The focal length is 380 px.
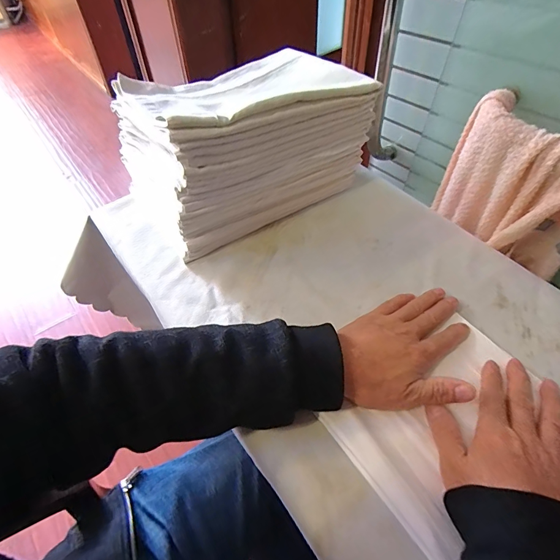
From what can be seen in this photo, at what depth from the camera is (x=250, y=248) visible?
0.494 metres

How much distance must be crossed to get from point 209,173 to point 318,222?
0.580 feet

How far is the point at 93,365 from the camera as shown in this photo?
0.284 meters

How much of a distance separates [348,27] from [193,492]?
0.824 m

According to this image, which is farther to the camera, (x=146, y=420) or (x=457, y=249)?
(x=457, y=249)

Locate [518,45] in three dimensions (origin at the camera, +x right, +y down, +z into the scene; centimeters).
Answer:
(32.9, -32.3, 52.5)

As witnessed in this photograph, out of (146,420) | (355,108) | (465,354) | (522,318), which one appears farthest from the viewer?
(355,108)

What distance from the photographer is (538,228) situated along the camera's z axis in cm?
48.2

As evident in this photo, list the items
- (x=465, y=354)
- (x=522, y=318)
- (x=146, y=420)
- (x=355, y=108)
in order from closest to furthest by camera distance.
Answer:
(x=146, y=420)
(x=465, y=354)
(x=522, y=318)
(x=355, y=108)

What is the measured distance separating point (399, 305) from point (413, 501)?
0.609ft

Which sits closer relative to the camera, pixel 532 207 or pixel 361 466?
pixel 361 466

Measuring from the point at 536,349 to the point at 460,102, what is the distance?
38.5cm

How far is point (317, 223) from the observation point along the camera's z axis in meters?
0.521

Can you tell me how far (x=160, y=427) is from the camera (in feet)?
1.022

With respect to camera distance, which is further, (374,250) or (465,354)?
(374,250)

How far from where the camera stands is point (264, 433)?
0.353 m

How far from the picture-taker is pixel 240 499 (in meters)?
0.515

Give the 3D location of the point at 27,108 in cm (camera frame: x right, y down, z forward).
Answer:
(-148.9, -100.9, 224.2)

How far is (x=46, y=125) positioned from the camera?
2169 mm

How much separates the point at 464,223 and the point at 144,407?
0.482m

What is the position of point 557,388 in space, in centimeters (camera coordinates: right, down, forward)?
(26.5, 10.3, 36.3)

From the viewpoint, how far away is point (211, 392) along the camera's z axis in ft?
1.007

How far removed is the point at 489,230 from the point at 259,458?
41.6 cm
